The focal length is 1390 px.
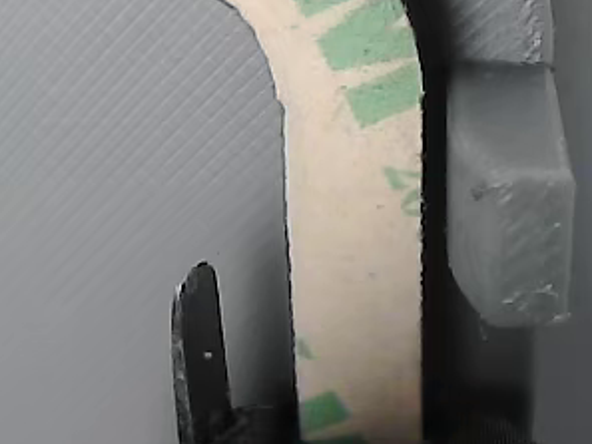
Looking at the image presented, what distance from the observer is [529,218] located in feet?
0.310

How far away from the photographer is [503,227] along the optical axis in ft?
0.312

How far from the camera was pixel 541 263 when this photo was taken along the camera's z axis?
0.096m

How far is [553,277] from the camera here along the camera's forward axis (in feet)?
0.317
